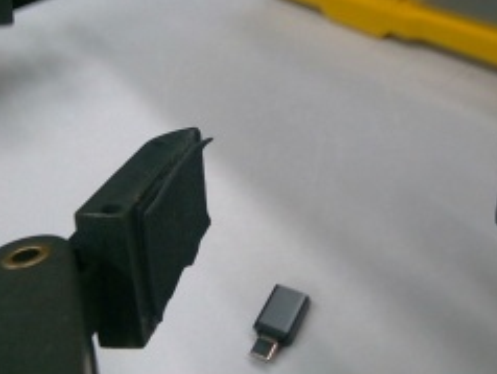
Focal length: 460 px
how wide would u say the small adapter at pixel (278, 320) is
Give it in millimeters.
14 mm.

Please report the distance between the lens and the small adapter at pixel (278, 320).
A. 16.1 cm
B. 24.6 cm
A.

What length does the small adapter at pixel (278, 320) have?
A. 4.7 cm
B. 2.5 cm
B.

